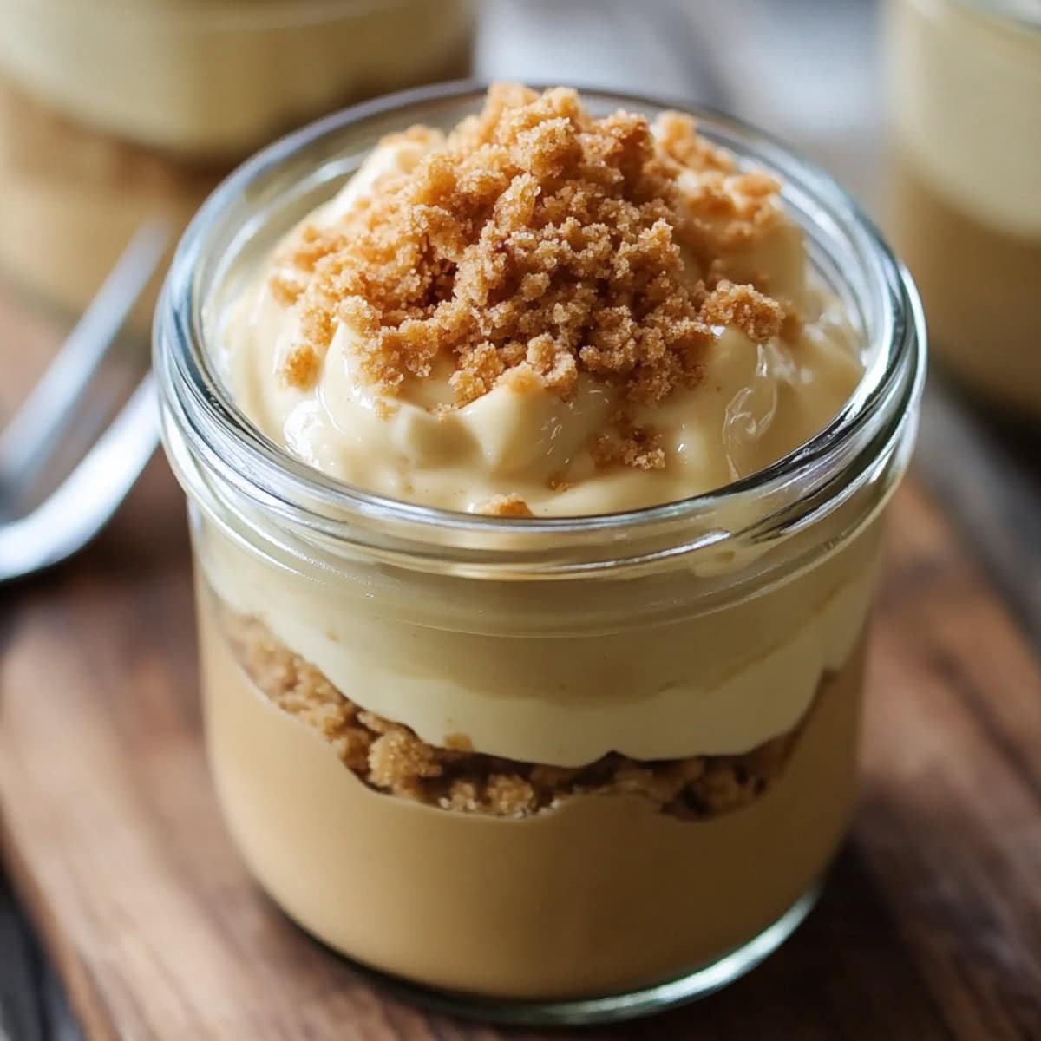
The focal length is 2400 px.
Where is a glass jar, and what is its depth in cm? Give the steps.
Location: (534, 655)
Edges: (257, 160), (723, 983)
Size in pixels = √((723 - 257)² + (983 - 160)²) = 946 px
True size ≈ 10.5 cm
Depth = focal length · true size / size in pixels = 2400 · 10.5 / 946 = 26.6 cm
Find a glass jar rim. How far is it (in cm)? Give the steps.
Location: (513, 533)
Edges: (160, 382), (919, 382)
Size in pixels = 919 - 160 = 759 px
True size ≈ 8.1 cm
Depth = focal length · true size / size in pixels = 2400 · 8.1 / 759 = 25.6 cm
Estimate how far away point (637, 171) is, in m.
0.266
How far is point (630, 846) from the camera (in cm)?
26.9
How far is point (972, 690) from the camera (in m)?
0.337
